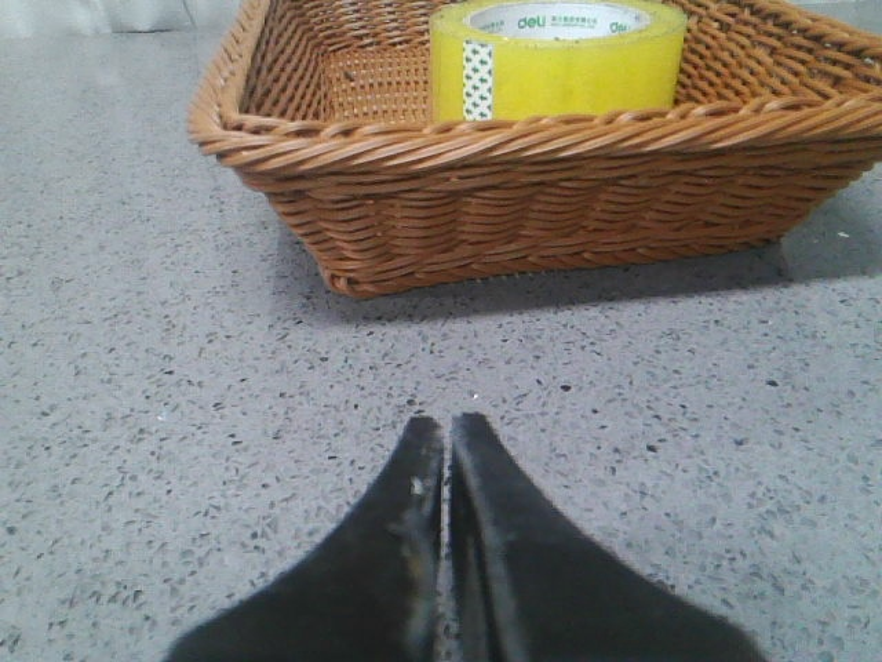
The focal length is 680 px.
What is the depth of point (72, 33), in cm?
56.1
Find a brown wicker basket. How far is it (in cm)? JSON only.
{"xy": [310, 104], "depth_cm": 33.3}
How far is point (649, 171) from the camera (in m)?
0.199
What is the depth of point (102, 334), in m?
0.225
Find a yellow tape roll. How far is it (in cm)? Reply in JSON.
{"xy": [516, 58], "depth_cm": 26.1}
